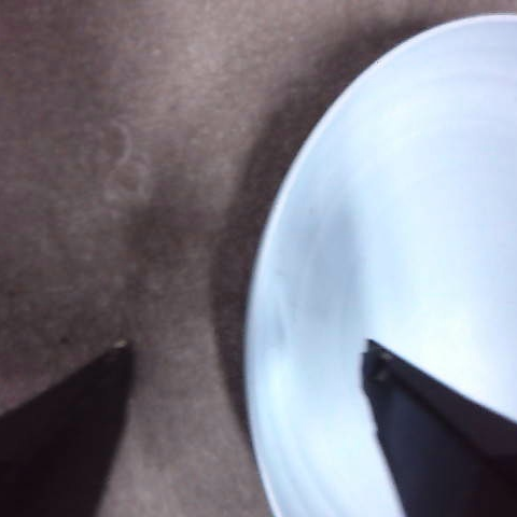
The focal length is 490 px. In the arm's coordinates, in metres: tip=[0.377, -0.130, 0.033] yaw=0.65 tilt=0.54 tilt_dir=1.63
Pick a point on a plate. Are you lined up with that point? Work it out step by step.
Plate: pixel (424, 234)
Where the gripper would land: (245, 374)
Offset right in the image ~ 0.073 m
Offset up in the image ~ 0.042 m
Image right, in the arm's axes = (cos(yaw), sin(yaw)) = (cos(0.65), sin(0.65)) = (0.796, 0.605)
Image up, in the arm's axes = (-sin(yaw), cos(yaw)) = (-0.605, 0.796)
Move = offset right * image right + offset up * image up = 0.073 * (0.796, 0.605) + 0.042 * (-0.605, 0.796) = (0.033, 0.078) m
Goal = tip + move = (0.377, -0.130) + (0.033, 0.078) = (0.410, -0.052) m
Length of the move = sqrt(0.033**2 + 0.078**2) = 0.085 m
Lined up (within 0.02 m)? 0.085 >= 0.02, so no
